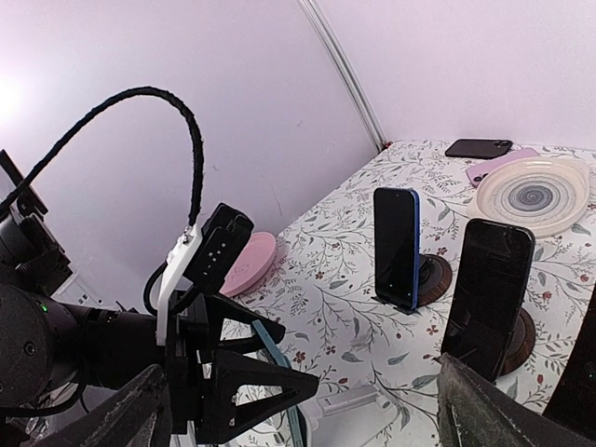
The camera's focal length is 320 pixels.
**What's the fingertip-to-target distance if the target is the black stand at x=435, y=275? Use cm. Answer in JSON.**
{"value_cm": 34.2}

